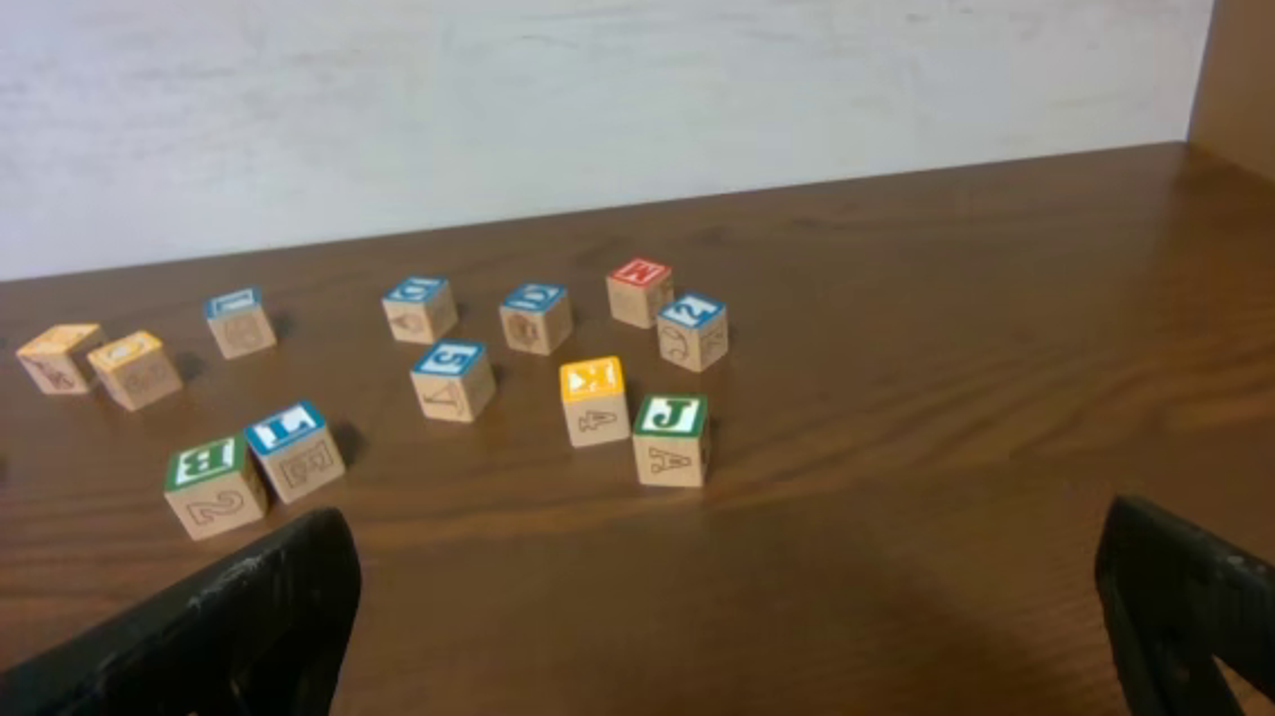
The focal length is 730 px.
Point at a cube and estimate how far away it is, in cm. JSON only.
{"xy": [217, 498], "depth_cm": 32.1}
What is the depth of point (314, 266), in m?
0.56
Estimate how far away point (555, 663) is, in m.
0.26
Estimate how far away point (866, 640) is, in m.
0.26
